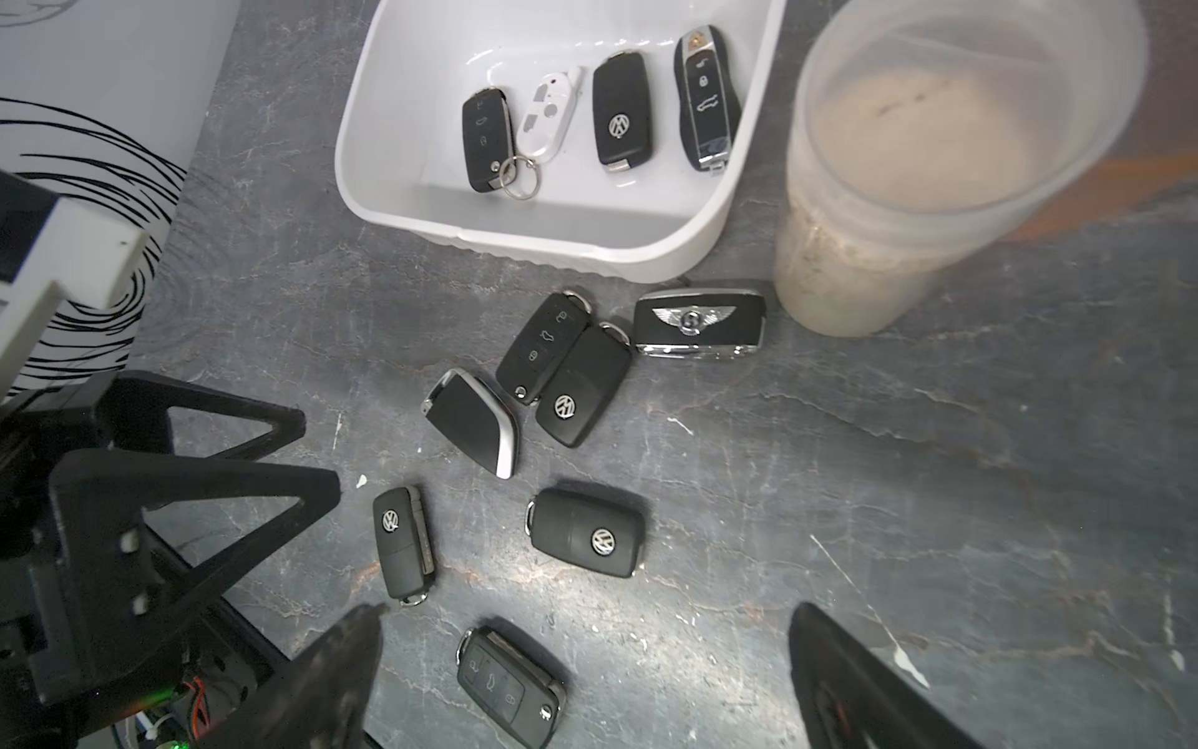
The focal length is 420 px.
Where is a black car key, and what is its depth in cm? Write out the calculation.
Position in the image: (505, 682)
Endpoints: (486, 713), (529, 659)
Apparent span = sqrt((529 - 486)^2 + (713 - 659)^2) = 69 px
Real span ≈ 3.6 cm
Depth = focal length * real span / apparent span = 420 * 3.6 / 69 = 21.9 cm
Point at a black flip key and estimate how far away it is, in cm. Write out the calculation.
Position in the image: (621, 107)
Endpoints: (616, 52), (627, 168)
Apparent span = sqrt((627 - 616)^2 + (168 - 52)^2) = 117 px
Real span ≈ 6.8 cm
Depth = focal length * real span / apparent span = 420 * 6.8 / 117 = 24.4 cm
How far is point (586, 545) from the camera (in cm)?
22.2
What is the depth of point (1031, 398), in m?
0.176
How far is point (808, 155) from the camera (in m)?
0.106
